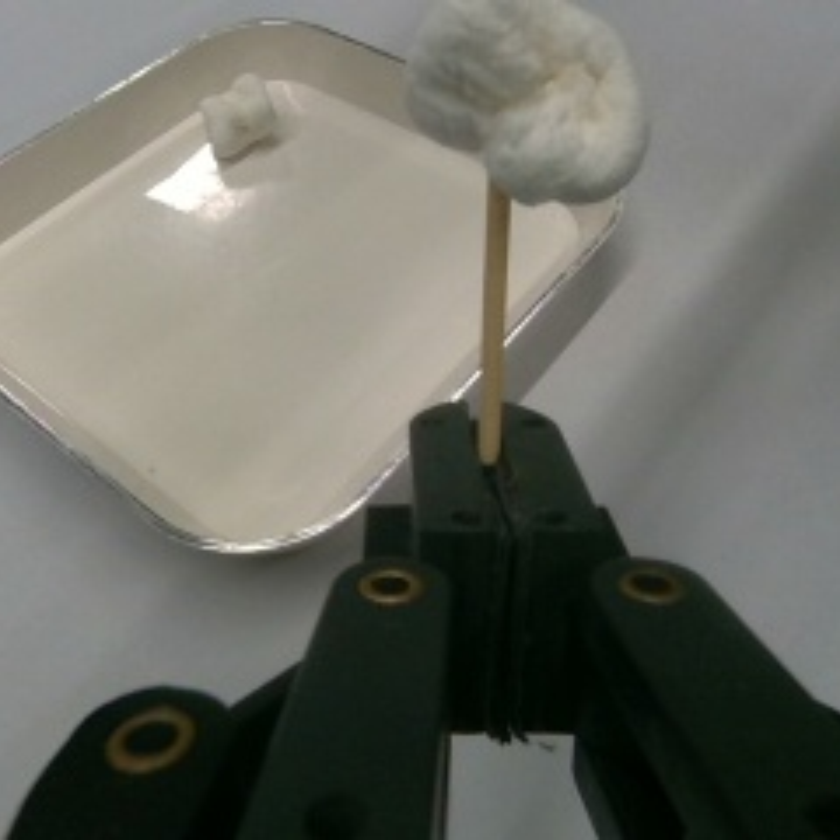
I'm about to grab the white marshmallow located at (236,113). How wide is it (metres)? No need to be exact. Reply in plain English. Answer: Approximately 0.02m.
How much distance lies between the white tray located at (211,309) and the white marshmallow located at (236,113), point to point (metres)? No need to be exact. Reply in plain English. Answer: My estimate is 0.07m.
